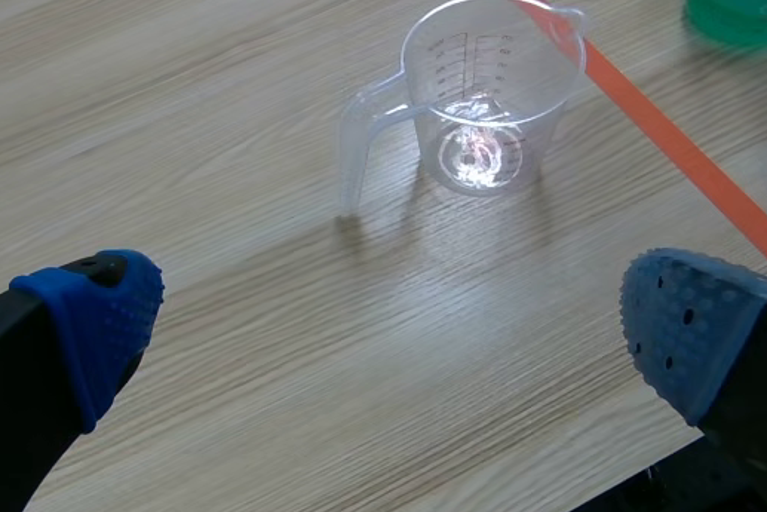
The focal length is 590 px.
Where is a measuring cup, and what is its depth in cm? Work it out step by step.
Location: (491, 61)
Edges: (447, 3), (474, 195)
Size in the image = √((474 - 447)² + (195 - 3)²) = 194 px
Physical size ≈ 11.0 cm
Depth = focal length · physical size / size in the image = 590 · 11.0 / 194 = 33.5 cm
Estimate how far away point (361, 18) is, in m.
0.447
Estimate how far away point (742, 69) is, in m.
0.381
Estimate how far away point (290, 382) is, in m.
0.318
